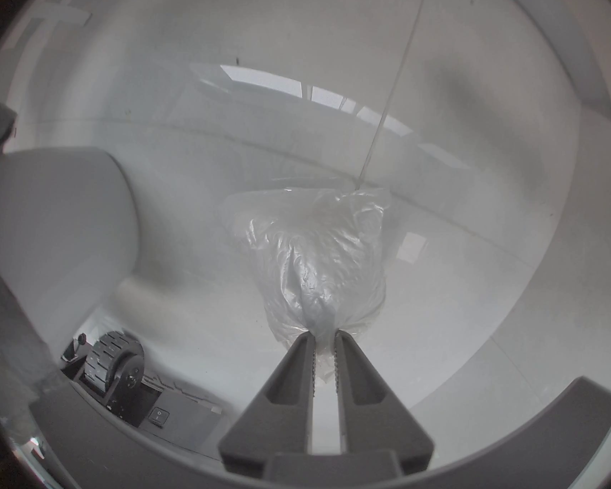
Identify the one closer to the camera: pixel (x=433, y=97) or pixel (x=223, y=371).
The nearer one is pixel (x=433, y=97).
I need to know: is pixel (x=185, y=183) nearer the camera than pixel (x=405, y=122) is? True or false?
false
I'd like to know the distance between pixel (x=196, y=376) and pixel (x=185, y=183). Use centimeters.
Around 38.4 cm.
